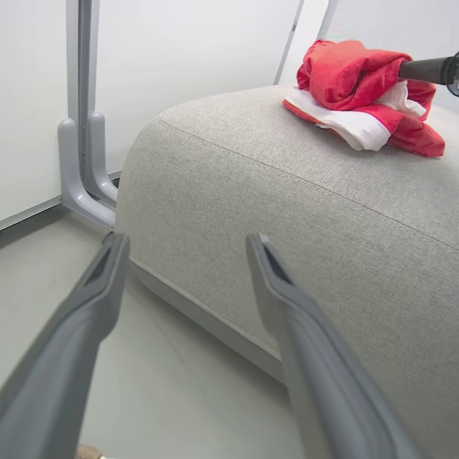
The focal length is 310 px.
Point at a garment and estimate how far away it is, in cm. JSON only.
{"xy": [352, 96], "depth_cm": 34.3}
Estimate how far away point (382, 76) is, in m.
0.328
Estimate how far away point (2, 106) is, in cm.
48.1
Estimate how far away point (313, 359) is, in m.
0.061
